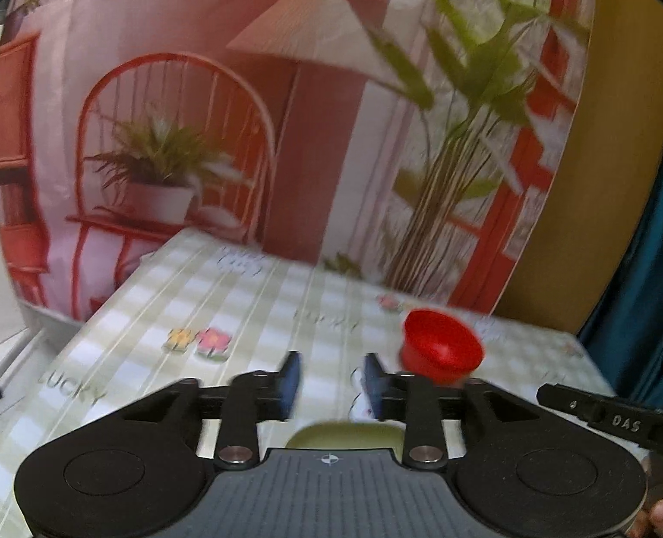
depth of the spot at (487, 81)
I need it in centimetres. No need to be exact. About 43 centimetres.
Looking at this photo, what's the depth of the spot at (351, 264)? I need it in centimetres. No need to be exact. 65 centimetres from the camera.
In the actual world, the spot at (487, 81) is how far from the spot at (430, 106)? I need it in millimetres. That's roughly 118 millimetres.
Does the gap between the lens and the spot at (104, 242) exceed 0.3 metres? Yes.
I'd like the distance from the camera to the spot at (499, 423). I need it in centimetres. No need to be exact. Around 6 centimetres.
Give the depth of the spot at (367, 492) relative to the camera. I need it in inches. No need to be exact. 2 inches, roughly.
